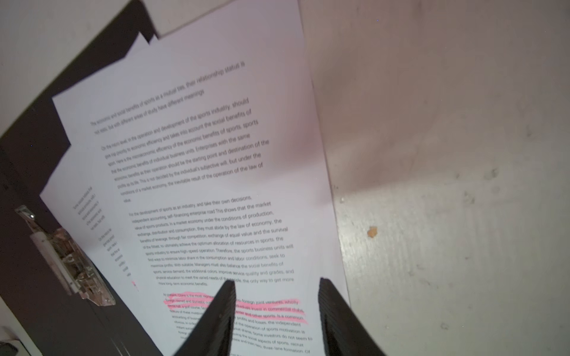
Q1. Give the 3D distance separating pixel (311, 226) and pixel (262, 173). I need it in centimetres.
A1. 4.8 cm

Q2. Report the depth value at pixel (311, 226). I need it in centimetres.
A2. 13.8 cm

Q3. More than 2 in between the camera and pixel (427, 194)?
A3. yes

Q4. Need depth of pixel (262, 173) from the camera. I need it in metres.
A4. 0.137 m

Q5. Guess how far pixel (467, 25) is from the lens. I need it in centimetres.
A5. 8.9 cm

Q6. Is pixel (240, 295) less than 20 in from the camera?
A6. yes

